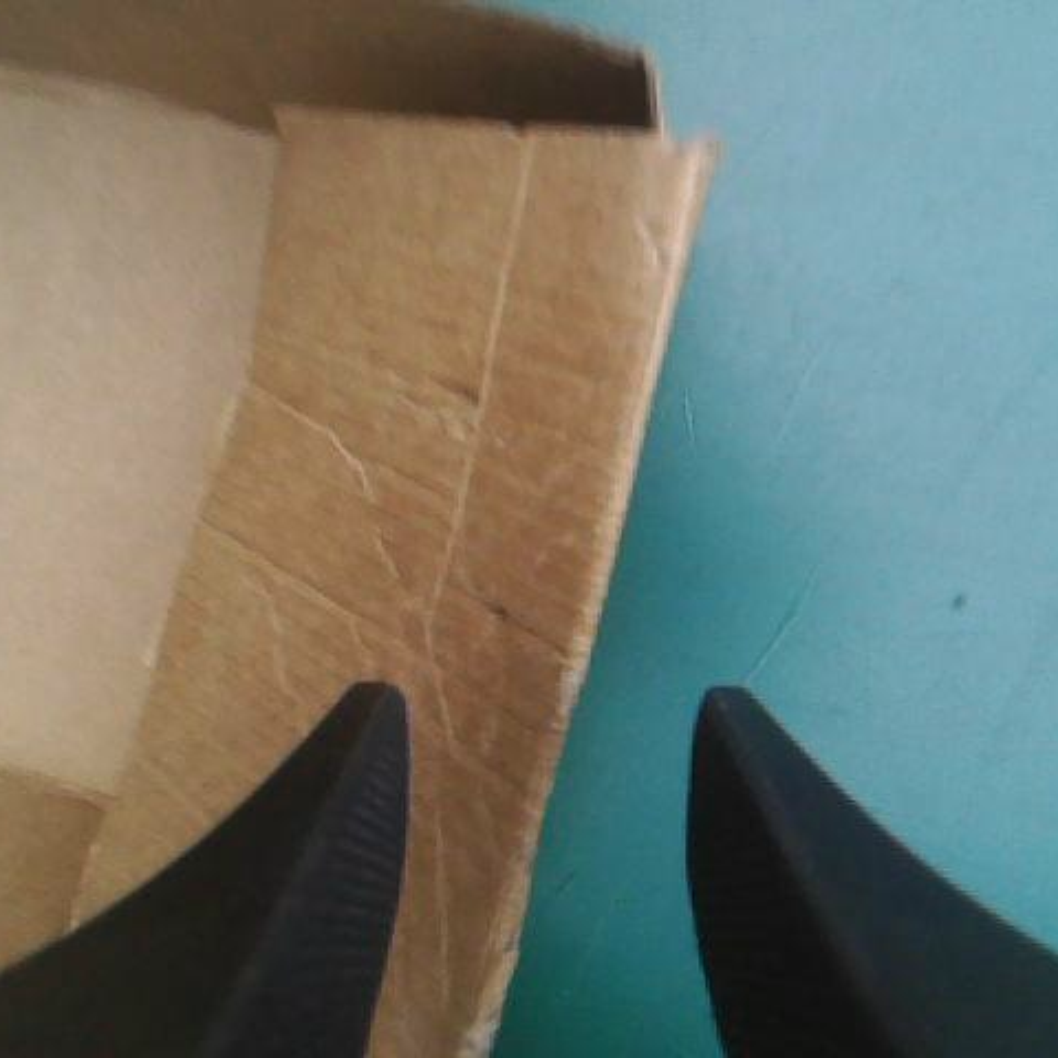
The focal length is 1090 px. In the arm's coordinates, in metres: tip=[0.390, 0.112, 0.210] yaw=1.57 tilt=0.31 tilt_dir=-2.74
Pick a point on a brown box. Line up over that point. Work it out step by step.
Brown box: at (181, 232)
Going straight down, the gripper lands at: (610, 574)
Error right in the image ≈ -0.101 m
Error up in the image ≈ 0.077 m
Image right, in the arm's axes = (cos(yaw), sin(yaw)) = (cos(1.57), sin(1.57)) = (0.001, 1.000)
Image up, in the arm's axes = (-sin(yaw), cos(yaw)) = (-1.000, 0.001)
Move = error right · image right + error up · image up = -0.101 · (0.001, 1.000) + 0.077 · (-1.000, 0.001) = (-0.077, -0.101) m
Target = tip + move = (0.390, 0.112) + (-0.077, -0.101) = (0.313, 0.011) m
Length of the move = √((-0.077)² + (-0.101)²) = 0.127 m
Lined up before moving (within 0.02 m)? 0.127 ≥ 0.02, so no
